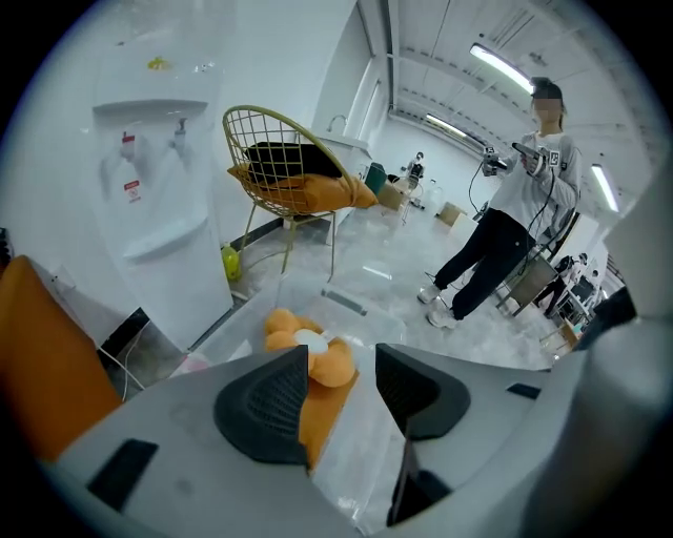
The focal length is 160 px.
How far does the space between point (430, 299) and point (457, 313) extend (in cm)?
21.9

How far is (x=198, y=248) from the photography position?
35.8 cm

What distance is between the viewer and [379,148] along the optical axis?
4148 millimetres

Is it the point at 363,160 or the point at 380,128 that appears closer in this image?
the point at 363,160

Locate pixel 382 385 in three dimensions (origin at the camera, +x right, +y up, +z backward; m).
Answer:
(0.025, -0.071, -0.083)

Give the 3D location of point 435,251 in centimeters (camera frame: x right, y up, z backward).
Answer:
(129.9, 24.7, -198.1)

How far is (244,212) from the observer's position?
0.828 meters

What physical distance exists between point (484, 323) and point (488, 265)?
71.7cm

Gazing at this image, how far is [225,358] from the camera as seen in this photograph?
12.46 inches

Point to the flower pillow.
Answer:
(304, 338)

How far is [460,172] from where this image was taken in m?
3.901

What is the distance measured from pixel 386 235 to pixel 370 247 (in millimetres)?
487

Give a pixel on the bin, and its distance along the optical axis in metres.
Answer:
(352, 302), 0.528 metres

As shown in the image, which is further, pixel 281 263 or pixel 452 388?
pixel 281 263

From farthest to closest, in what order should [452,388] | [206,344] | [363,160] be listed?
[363,160] → [206,344] → [452,388]

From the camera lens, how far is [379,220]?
225.0 cm

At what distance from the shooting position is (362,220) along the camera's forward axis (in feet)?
6.593

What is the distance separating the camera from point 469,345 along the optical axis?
32.58 inches

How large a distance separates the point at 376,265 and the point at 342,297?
2.558 feet
